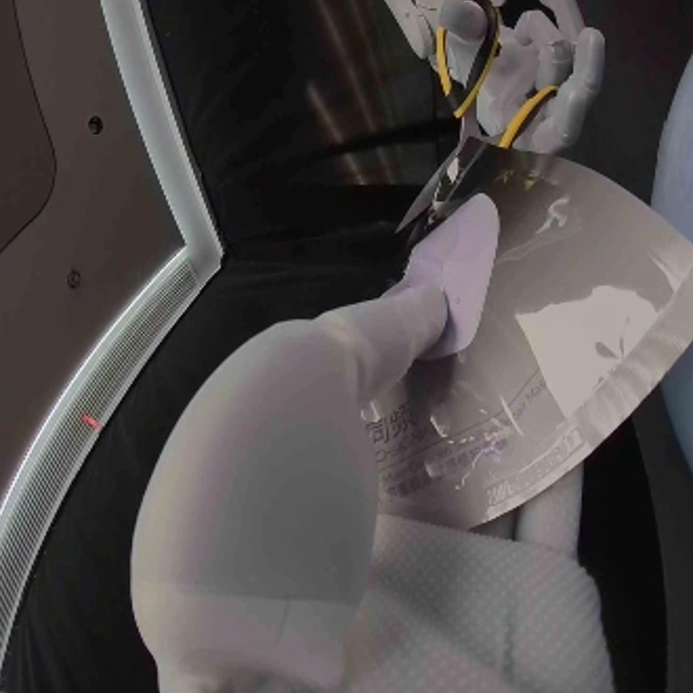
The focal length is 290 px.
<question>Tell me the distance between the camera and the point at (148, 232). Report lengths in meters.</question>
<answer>1.19 metres.</answer>
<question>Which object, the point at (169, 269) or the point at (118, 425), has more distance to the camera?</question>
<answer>The point at (169, 269).</answer>
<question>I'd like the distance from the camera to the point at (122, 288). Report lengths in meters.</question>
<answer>1.10 metres.</answer>
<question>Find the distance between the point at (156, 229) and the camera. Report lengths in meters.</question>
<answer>1.23 metres.</answer>
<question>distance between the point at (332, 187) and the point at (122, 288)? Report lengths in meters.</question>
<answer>1.07 metres.</answer>
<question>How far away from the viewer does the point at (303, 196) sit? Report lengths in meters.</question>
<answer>1.34 metres.</answer>
